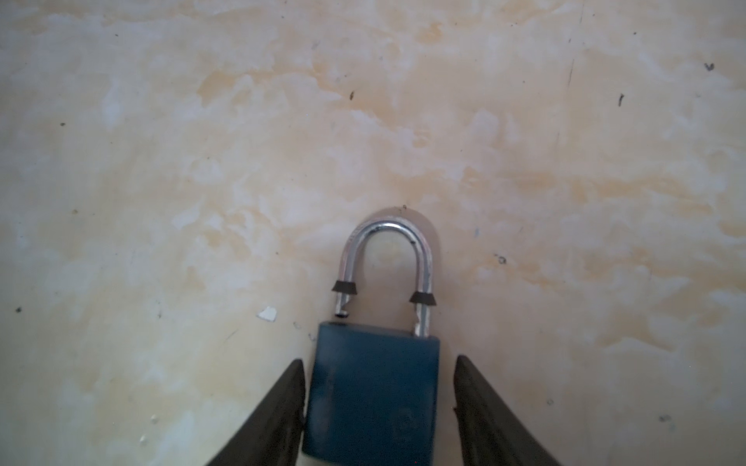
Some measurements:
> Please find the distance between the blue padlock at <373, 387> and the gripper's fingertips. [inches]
0.4 in
